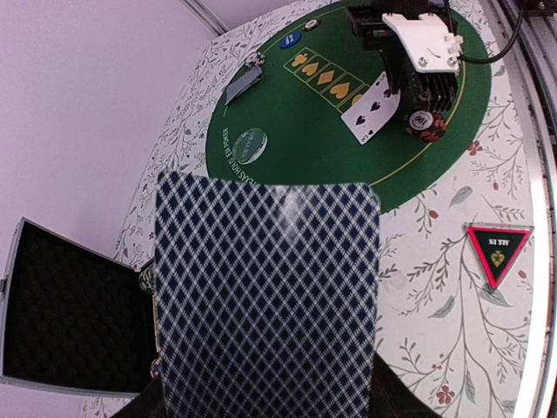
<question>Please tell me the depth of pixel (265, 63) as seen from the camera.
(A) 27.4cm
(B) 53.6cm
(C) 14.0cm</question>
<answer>B</answer>
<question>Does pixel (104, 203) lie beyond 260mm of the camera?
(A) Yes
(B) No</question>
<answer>A</answer>
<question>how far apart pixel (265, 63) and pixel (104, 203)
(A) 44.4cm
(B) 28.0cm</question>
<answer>A</answer>
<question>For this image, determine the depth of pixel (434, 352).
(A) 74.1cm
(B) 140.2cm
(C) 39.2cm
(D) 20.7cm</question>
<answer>D</answer>
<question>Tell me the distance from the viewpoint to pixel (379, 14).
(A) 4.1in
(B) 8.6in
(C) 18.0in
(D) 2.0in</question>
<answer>B</answer>
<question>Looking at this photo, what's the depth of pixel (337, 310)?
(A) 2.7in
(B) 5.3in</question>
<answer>A</answer>
